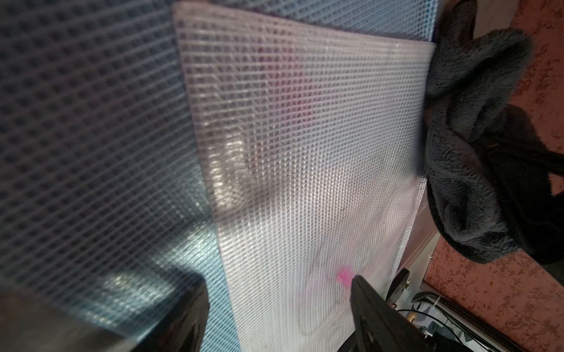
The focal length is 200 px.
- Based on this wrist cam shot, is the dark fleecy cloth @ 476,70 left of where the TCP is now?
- no
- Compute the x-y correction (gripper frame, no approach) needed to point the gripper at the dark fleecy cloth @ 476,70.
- 0.149 metres right, then 0.087 metres up
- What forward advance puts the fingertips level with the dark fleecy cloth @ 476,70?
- around 0.105 metres
